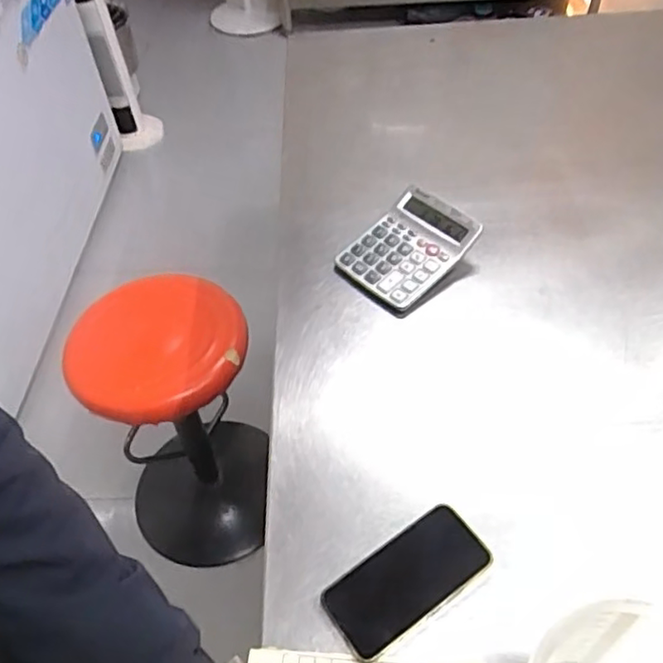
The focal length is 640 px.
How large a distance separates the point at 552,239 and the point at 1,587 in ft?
2.64

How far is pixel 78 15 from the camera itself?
2.06 meters

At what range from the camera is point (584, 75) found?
128.1 centimetres

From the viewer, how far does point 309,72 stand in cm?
128.2

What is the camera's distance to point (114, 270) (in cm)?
241.1

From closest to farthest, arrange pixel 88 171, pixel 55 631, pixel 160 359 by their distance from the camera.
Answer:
pixel 55 631, pixel 160 359, pixel 88 171

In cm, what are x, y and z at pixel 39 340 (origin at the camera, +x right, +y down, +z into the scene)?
(-104.1, 3.1, 226.9)

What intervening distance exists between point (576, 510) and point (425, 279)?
35.5 centimetres

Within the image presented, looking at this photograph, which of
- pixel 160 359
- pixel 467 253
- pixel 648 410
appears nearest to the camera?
pixel 648 410

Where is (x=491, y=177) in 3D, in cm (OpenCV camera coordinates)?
(25.5, -24.5, 101.6)

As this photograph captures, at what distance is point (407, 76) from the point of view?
122.5cm

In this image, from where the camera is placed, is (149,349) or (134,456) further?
(134,456)

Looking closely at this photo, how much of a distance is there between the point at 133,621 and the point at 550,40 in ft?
4.39

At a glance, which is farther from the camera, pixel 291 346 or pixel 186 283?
pixel 186 283

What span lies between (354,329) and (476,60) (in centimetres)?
73.2

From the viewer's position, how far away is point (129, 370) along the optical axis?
109.1 cm

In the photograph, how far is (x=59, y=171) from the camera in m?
2.14

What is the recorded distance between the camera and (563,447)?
82.1 centimetres

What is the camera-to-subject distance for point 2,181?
6.760 ft

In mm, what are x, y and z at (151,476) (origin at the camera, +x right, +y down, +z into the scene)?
(-431, 348, 1522)

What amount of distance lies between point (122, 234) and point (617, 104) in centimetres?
181.3

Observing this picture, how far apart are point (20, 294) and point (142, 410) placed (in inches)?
54.20

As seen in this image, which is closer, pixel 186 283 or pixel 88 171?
pixel 186 283
